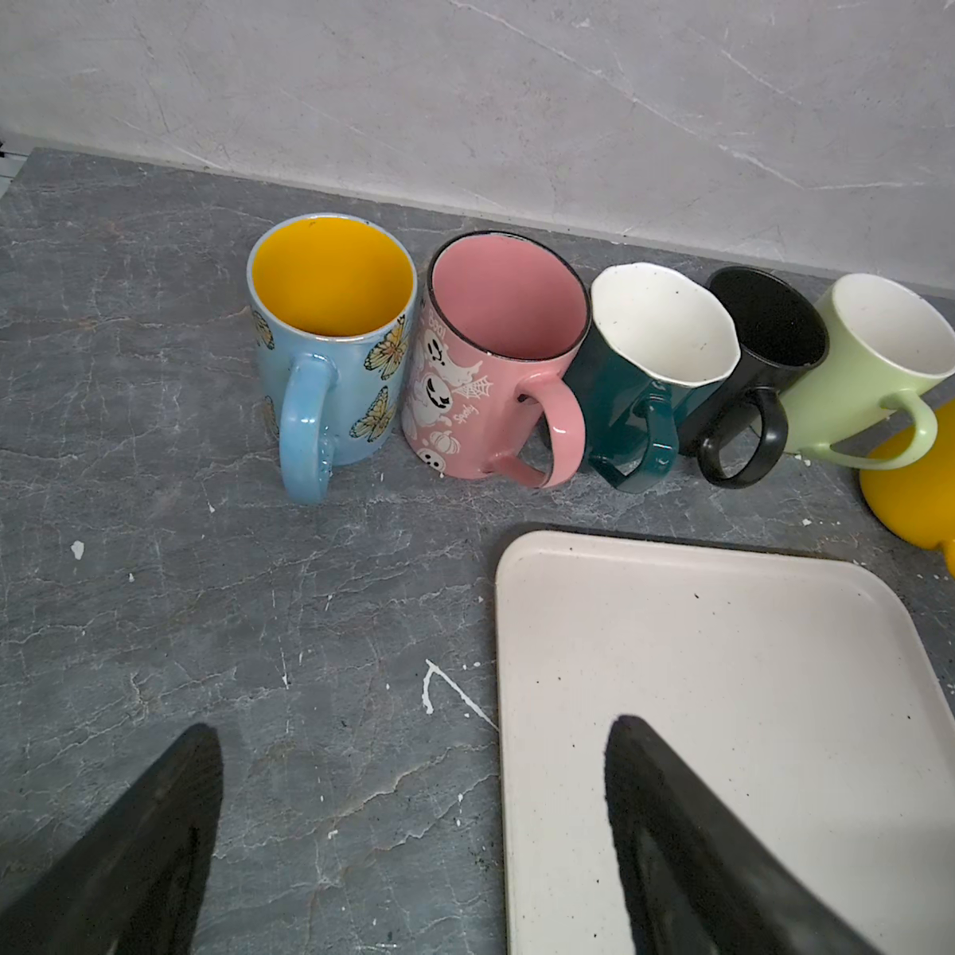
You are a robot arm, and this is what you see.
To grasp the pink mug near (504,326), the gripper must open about 0.077 m.
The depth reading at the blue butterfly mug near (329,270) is 0.303 m.
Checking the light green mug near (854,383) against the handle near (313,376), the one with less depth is the handle.
